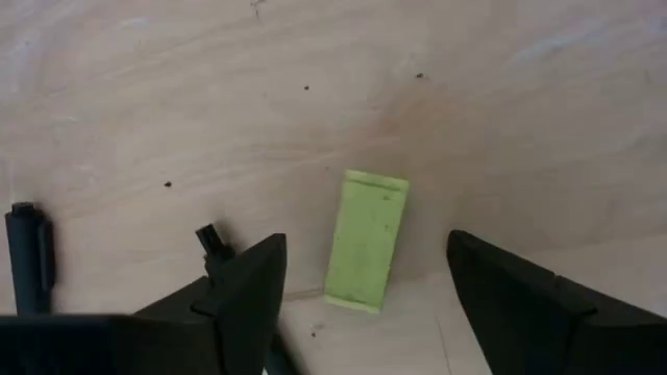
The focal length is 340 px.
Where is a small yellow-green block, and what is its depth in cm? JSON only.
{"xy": [364, 242], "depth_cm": 11.1}
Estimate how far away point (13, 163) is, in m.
0.130
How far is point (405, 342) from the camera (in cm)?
12.1
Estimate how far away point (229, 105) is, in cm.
10.9
